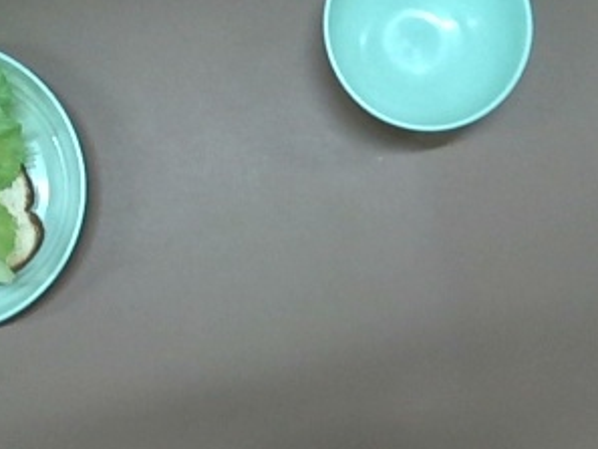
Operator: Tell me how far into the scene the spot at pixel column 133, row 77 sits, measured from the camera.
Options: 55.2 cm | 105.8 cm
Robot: 55.2 cm
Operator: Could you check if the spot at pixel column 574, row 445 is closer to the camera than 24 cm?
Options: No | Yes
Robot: No
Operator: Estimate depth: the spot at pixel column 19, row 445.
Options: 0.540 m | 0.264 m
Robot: 0.540 m
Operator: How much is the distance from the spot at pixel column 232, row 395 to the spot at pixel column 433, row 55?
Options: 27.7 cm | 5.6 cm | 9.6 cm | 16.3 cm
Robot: 27.7 cm
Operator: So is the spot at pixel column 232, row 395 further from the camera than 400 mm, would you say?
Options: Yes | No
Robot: Yes
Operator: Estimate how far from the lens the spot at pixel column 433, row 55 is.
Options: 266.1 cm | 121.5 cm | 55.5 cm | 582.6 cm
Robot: 55.5 cm
